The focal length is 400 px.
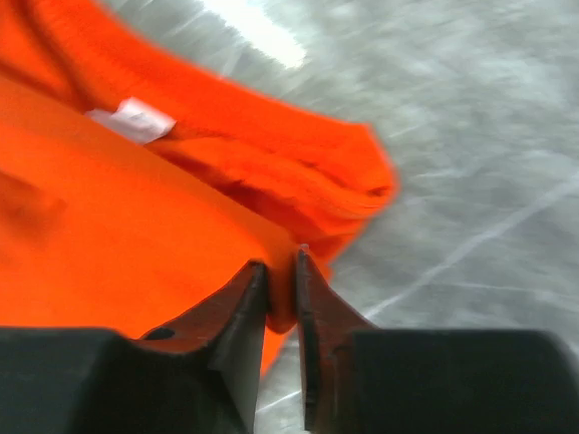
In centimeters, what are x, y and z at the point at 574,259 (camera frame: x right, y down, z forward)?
(13.4, 2.0, 18.2)

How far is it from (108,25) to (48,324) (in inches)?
6.14

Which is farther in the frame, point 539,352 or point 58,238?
point 58,238

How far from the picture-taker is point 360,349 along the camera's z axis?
33 mm

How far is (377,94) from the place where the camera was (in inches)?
6.87

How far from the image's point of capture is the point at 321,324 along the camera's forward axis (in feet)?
0.269

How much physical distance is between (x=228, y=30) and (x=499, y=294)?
0.589 ft

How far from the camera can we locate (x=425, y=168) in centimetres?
18.0

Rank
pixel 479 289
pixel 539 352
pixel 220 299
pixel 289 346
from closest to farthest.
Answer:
pixel 539 352 → pixel 220 299 → pixel 479 289 → pixel 289 346

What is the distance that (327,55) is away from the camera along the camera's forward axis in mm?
173

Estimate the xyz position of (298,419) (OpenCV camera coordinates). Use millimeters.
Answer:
(5, 118, 230)

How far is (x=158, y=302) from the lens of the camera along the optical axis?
199 mm

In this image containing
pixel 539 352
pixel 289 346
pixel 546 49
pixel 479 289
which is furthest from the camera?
pixel 289 346

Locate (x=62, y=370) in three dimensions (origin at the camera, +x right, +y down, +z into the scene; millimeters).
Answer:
(-19, 13, 32)

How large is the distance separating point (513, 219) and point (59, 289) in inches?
8.92

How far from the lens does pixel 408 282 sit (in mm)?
197

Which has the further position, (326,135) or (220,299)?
(326,135)

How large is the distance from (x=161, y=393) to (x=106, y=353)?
0.015m

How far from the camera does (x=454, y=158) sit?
0.177 m

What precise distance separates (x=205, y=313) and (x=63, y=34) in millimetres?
162

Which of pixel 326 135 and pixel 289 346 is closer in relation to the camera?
pixel 326 135

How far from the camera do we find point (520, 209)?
17.9cm

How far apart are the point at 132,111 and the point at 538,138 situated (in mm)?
183
